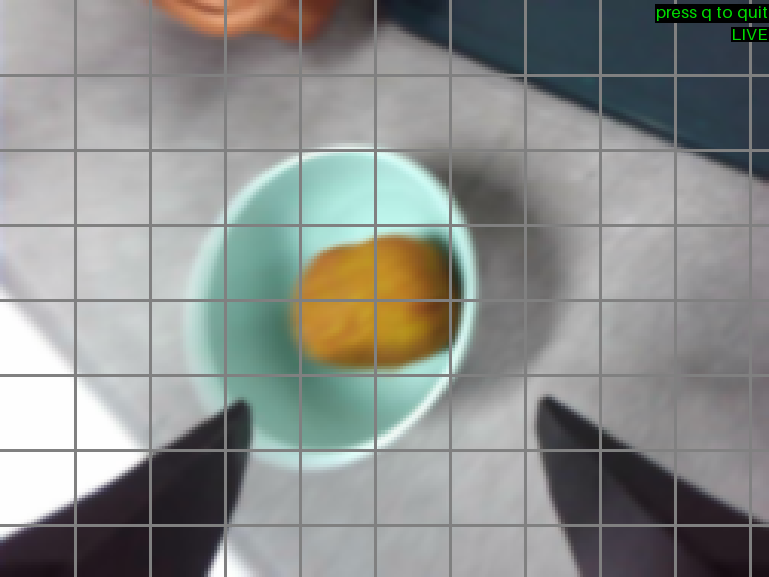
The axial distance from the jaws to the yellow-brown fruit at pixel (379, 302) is 8.6 cm.
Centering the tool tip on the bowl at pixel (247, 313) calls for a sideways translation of 6.5 cm left.
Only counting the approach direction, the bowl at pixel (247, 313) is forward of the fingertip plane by 11.2 cm.
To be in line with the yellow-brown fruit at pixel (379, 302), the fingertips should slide 0.6 cm left.
